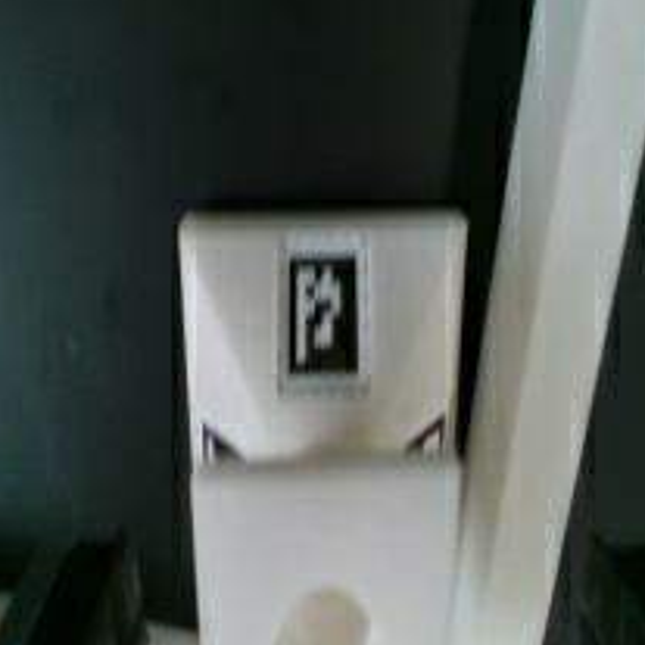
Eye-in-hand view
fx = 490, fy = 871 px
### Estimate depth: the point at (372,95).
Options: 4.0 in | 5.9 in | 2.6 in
5.9 in

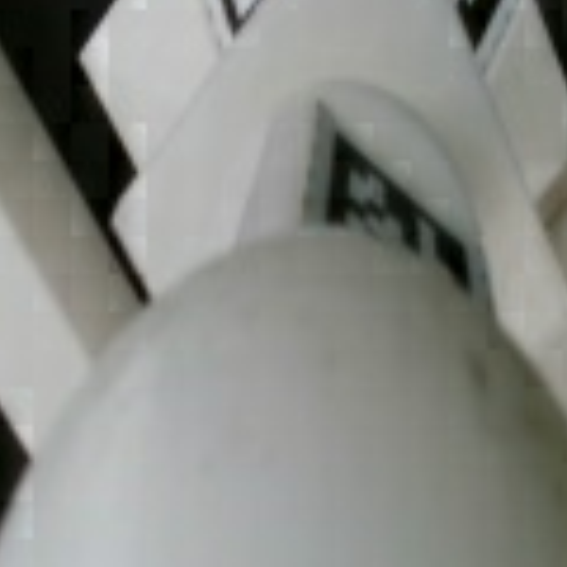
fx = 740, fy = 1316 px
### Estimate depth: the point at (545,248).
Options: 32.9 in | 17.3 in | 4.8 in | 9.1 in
4.8 in

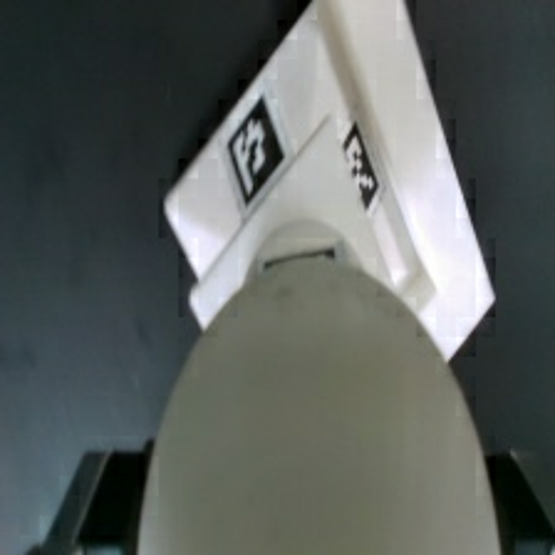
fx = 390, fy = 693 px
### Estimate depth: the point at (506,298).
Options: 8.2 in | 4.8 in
8.2 in

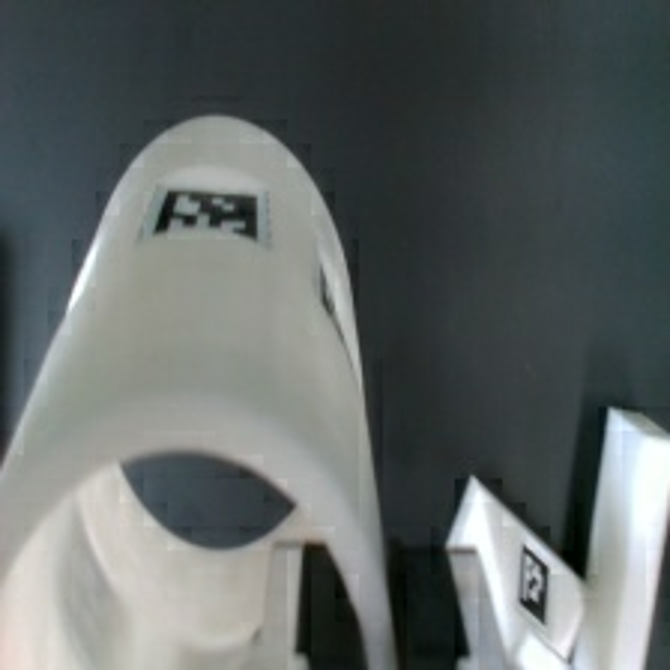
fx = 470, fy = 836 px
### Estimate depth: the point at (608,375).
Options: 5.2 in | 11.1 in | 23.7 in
11.1 in

